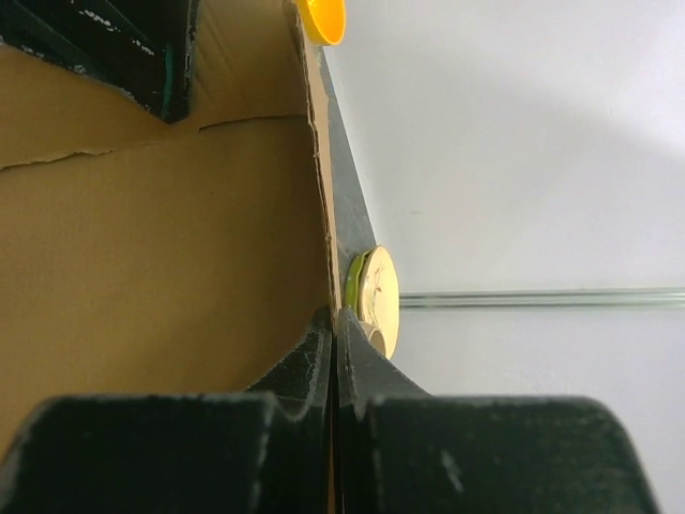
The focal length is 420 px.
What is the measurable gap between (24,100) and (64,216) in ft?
0.169

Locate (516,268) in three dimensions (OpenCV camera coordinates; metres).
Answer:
(0.343, 0.020, 0.813)

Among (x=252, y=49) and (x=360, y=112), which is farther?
(x=360, y=112)

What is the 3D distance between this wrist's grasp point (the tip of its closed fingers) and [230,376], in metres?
0.067

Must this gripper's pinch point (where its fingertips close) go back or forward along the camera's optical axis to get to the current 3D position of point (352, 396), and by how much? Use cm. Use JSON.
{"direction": "back", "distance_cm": 7.5}

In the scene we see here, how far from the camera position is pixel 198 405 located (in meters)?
0.033

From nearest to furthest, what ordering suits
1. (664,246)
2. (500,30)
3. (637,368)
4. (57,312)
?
(57,312)
(500,30)
(637,368)
(664,246)

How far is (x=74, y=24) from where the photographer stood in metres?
0.131

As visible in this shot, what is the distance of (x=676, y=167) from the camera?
0.628m

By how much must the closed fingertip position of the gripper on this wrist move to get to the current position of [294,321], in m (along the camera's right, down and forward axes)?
(-0.018, 0.007, 0.035)

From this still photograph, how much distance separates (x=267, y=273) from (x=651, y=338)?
76.8 centimetres

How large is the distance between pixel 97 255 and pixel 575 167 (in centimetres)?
69.7

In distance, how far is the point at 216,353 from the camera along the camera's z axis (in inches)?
7.43

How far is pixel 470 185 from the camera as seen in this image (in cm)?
73.5

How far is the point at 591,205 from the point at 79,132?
74.3cm

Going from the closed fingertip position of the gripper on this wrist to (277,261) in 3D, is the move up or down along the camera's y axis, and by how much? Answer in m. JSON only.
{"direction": "up", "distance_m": 0.019}

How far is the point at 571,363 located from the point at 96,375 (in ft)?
2.394

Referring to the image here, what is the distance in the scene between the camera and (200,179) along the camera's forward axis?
0.200 meters

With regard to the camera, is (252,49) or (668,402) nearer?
(252,49)

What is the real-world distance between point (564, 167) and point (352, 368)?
706 millimetres

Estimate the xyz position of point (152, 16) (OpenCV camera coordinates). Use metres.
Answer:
(-0.061, -0.078, 0.134)

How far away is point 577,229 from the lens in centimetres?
73.0

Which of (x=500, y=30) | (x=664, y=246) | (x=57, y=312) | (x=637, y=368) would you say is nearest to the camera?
(x=57, y=312)

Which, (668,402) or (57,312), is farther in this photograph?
(668,402)

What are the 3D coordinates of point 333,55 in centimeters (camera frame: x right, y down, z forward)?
(-1.1, -32.2, 66.1)

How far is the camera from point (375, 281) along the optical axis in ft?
2.424

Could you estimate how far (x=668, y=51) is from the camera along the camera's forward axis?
1.793ft
